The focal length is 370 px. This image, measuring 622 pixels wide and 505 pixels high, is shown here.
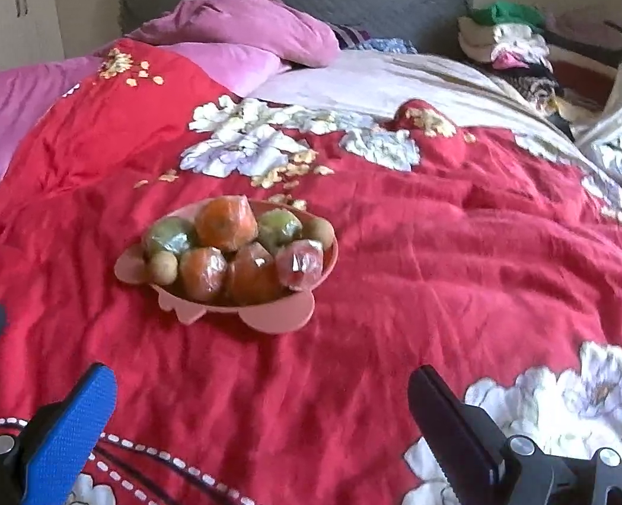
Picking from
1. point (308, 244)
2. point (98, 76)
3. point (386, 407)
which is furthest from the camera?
point (98, 76)

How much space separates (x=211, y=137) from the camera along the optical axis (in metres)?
0.475

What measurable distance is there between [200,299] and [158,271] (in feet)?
0.117

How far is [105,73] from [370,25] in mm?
1714

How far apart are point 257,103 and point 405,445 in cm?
57.5

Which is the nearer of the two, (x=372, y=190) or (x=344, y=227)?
(x=344, y=227)

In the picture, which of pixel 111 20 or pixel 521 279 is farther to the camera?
pixel 111 20

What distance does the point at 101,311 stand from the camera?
8.92 inches

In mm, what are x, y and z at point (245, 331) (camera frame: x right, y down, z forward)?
(-41, 50, 221)

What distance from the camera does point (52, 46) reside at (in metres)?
1.920

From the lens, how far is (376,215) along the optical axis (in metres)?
0.318

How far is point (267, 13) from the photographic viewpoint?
865 mm

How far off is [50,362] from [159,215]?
17.1 cm

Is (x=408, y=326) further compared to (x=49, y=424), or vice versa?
(x=408, y=326)

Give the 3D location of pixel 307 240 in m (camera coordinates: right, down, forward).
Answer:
(-0.002, -0.008, 0.237)

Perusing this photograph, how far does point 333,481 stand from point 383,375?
6.5cm

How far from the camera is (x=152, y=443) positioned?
0.527ft

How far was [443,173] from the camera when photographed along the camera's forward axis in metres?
0.404

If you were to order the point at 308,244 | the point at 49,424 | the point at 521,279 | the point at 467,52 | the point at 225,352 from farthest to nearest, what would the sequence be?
the point at 467,52
the point at 521,279
the point at 308,244
the point at 225,352
the point at 49,424

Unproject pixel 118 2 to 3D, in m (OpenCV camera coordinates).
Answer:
(-1.236, -1.762, 1.806)

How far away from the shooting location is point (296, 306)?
8.73 inches

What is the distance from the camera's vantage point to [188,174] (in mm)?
380

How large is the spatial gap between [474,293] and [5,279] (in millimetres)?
384
